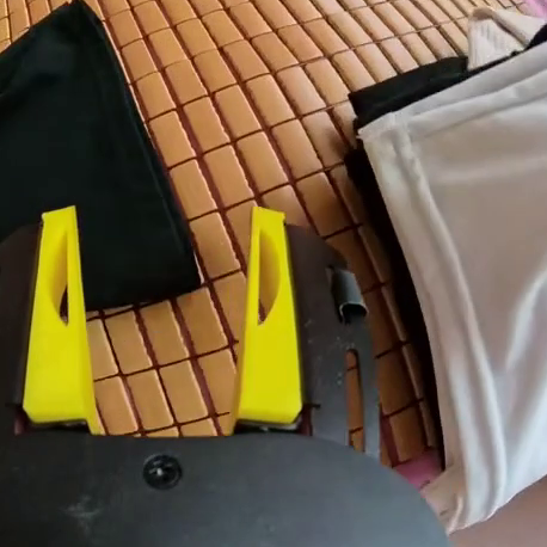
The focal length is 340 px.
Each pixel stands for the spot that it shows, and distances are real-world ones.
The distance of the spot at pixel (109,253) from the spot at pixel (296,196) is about 11.6 cm.
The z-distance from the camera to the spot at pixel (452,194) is 12.3 cm.
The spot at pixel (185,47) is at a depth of 19.5 cm.
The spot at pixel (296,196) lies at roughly 19.6 cm from the camera.
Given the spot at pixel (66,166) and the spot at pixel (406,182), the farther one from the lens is the spot at pixel (66,166).
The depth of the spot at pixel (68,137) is 18.0 cm.
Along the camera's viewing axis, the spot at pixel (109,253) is 17.9 cm out.
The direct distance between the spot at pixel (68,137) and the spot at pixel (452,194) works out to 22.0 cm.
